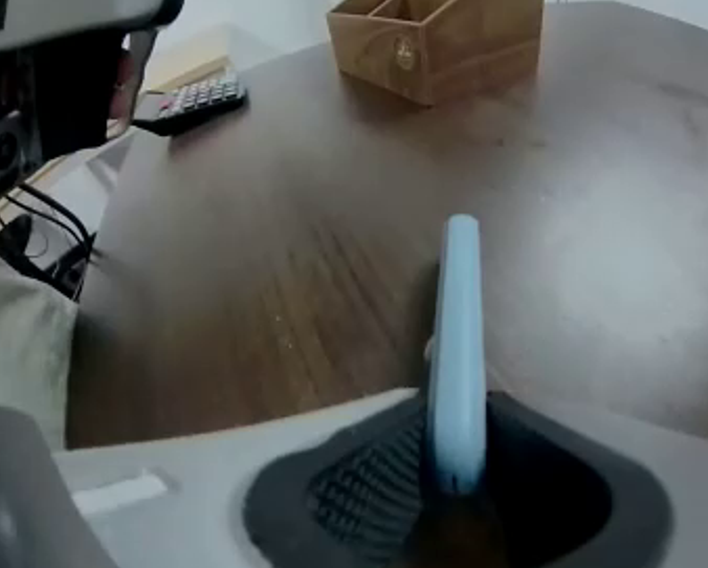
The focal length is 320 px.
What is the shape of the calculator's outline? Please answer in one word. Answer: Rectangular
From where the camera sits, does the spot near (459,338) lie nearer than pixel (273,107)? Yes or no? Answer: Yes.
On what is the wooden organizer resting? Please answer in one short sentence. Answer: The wooden organizer is resting on the brown table.
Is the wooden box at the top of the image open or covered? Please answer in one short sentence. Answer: The wooden box is open at the top.
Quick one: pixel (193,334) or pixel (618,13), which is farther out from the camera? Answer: Pixel (618,13).
